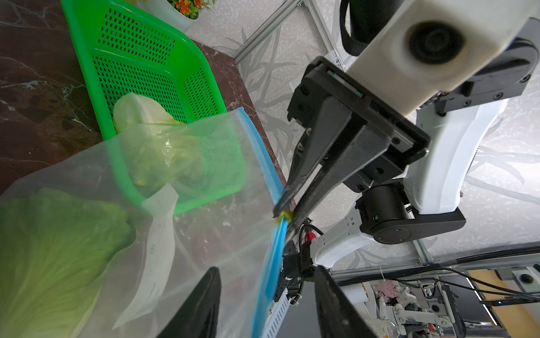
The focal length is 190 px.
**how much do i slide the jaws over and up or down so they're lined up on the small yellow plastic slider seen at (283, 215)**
1.0cm to the right, then 0.8cm up

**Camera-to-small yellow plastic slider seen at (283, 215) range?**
12.2cm

